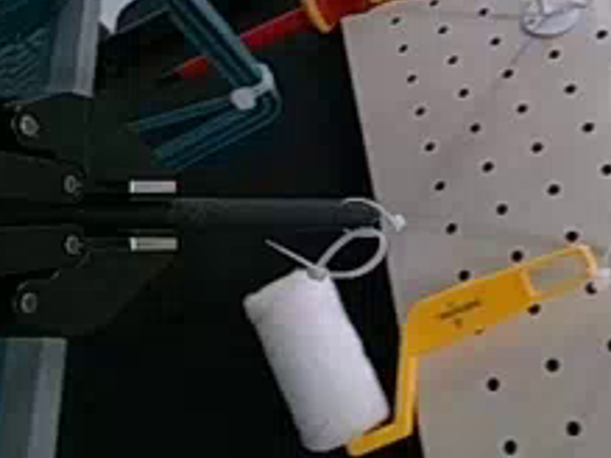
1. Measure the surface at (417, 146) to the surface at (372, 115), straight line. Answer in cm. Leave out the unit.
4
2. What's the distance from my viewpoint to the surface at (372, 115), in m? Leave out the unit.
0.38
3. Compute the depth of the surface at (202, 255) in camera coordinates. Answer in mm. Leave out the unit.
422
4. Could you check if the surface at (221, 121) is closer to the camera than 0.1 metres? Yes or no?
No.
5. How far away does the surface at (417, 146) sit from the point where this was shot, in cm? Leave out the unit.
35
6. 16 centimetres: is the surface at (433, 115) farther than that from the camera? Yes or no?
Yes.
